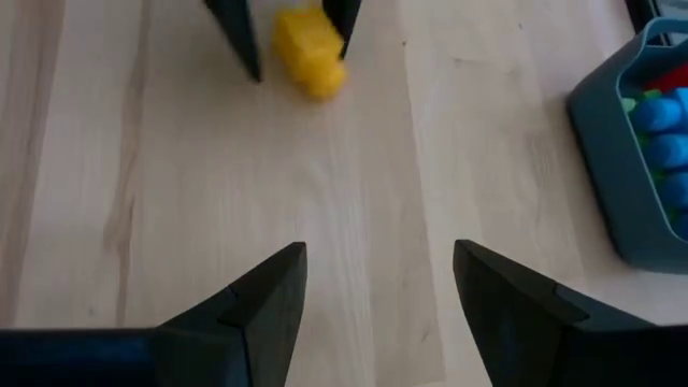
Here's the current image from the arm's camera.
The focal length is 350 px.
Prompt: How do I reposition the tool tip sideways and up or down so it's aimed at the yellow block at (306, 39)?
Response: 3.7 cm left, then 7.2 cm up

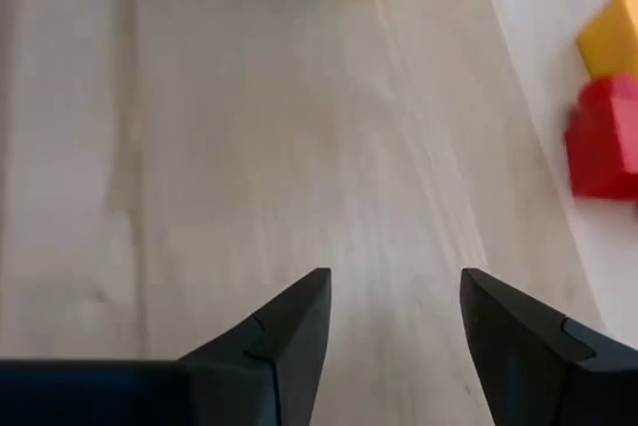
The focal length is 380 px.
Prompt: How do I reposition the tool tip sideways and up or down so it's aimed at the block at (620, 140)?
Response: 10.3 cm right, then 2.9 cm up

